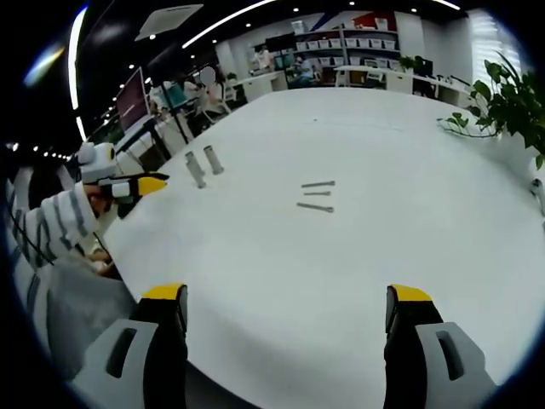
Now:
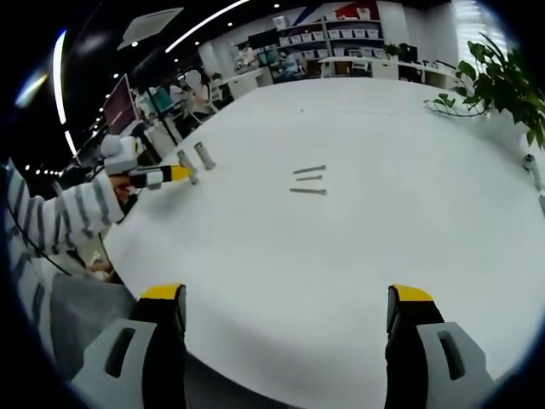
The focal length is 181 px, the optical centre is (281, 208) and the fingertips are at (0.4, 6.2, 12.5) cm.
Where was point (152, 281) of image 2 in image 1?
[153, 281]
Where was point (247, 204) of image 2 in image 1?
[253, 213]
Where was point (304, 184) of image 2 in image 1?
[312, 199]
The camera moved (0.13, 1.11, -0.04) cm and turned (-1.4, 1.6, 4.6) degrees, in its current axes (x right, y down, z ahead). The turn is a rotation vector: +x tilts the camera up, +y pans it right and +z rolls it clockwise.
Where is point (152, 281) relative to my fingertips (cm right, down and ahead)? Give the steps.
Match in image 1: (153, 281)
Lens distortion: too large to triangulate
Depth by eye ≈ 21.2 cm
Right of the camera ≈ -20.2 cm
Down from the camera ≈ 11.5 cm
From the fingertips = (right, down, depth) - fingertips = (-20.2, 11.5, 21.2) - (0.4, 6.2, 12.5) = (-20.6, 5.3, 8.7) cm
Between the fingers? no
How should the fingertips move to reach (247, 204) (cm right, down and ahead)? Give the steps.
Match in image 1: (253, 213)
Lens distortion: small
Without the rotation = (253, 213) rotated by (1.4, -1.6, -4.6) degrees = (248, 211)
Shift in y = 211 - 204 = 7 px, too small to triangulate
Depth by eye ≈ 26.7 cm
Right of the camera = (x - centre x) × depth / focal length = (247 - 281) × 26.7 / 181 = -5.0 cm
Down from the camera = (y - centre y) × depth / focal length = (204 - 208) × 26.7 / 181 = -0.6 cm
From the fingertips = (right, down, depth) - fingertips = (-5.0, -0.6, 26.7) - (0.4, 6.2, 12.5) = (-5.4, -6.8, 14.2) cm
Between the fingers? no
